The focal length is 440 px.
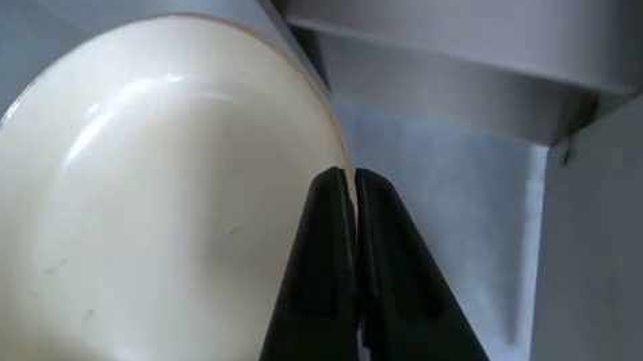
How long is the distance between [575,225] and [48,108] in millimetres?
555

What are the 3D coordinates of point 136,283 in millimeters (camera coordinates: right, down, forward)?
(-75, 42, 178)

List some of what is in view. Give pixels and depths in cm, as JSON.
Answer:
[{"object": "plate", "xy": [144, 223], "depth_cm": 18.2}]

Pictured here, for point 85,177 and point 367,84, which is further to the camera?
point 367,84

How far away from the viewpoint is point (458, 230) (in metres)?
0.839

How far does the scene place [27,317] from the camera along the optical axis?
171mm

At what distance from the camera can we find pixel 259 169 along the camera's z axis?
171 millimetres

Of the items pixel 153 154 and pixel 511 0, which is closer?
pixel 153 154

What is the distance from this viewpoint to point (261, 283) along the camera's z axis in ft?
0.545

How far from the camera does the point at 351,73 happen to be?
75.9 cm

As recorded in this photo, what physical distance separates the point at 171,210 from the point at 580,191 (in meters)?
0.527

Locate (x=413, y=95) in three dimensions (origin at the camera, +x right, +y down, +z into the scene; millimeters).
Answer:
(154, -141, 746)

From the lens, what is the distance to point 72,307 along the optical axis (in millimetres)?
176

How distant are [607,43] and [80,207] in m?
0.492

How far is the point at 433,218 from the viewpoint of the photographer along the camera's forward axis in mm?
853

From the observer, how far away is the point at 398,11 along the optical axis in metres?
0.505

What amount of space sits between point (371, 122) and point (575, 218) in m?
0.437

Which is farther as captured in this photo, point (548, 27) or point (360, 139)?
point (360, 139)
